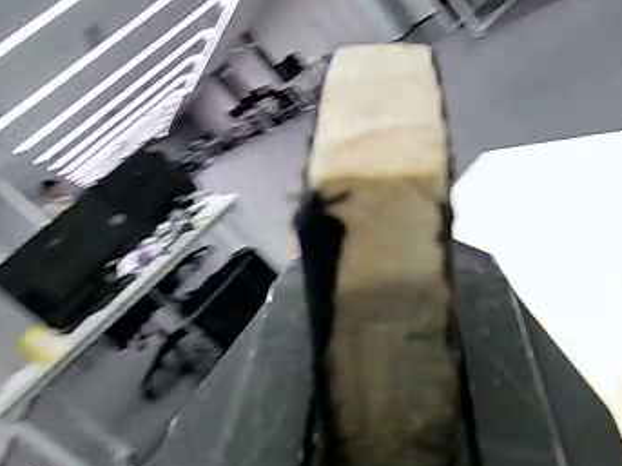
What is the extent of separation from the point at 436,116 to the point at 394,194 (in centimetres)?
1.3

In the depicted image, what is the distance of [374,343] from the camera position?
0.199ft

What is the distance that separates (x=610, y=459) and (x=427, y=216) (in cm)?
3.2

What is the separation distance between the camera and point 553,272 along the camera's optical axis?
47.3 centimetres

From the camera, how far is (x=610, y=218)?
467 mm

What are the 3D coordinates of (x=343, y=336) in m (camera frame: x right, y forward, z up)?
(0.004, 0.061, -0.011)

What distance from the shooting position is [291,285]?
0.078 metres

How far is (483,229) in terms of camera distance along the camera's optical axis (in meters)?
0.628

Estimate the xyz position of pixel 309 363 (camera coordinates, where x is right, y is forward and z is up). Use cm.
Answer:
(0.0, 6.7, -1.6)

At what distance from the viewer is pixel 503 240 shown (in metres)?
0.579

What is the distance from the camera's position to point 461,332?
6.8 centimetres

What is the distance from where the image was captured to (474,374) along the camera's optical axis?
6.2 cm

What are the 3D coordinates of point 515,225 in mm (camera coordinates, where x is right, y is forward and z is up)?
(226, 582, 8)

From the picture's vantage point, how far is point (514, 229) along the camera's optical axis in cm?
57.6

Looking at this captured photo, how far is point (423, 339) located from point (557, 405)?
17 millimetres
